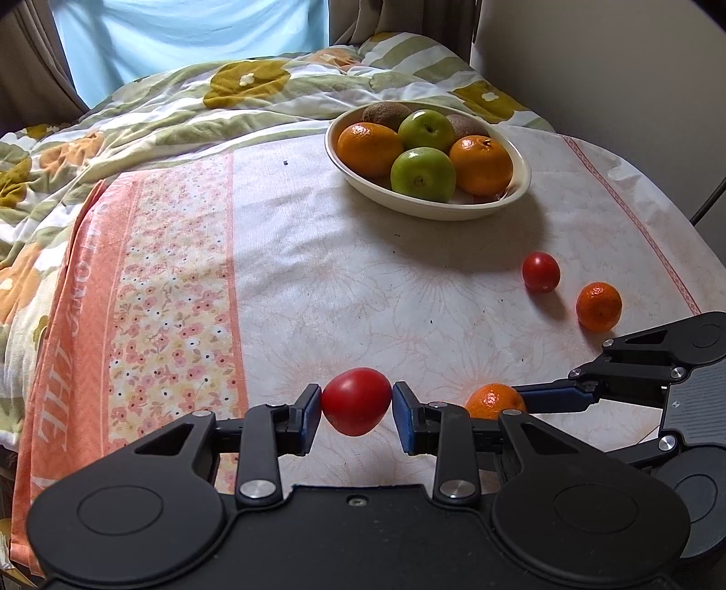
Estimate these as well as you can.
Prompt: A graduated filter darkens the photo progressively toward its bottom edge. Which of the big orange at pixel (369, 148) or the red tomato at pixel (356, 398) gets darkened more?
(a) the big orange
(b) the red tomato
Response: (b) the red tomato

Prompt: If a point cloud filter discards everything beyond a cutoff distance, which of the green apple at pixel (422, 173) or the red tomato at pixel (356, 398) could survive while the other is cut?
(a) the green apple
(b) the red tomato
Response: (b) the red tomato

Prompt: Is the claim 'the red tomato at pixel (356, 398) is nearer the camera than the big orange at pixel (369, 148)' false?
(a) no
(b) yes
Response: (a) no

Prompt: Measuring in pixels up from the bottom edge of the photo, is the red tomato at pixel (356, 398) at a greater height than the big orange at pixel (369, 148)?
(a) yes
(b) no
Response: (b) no

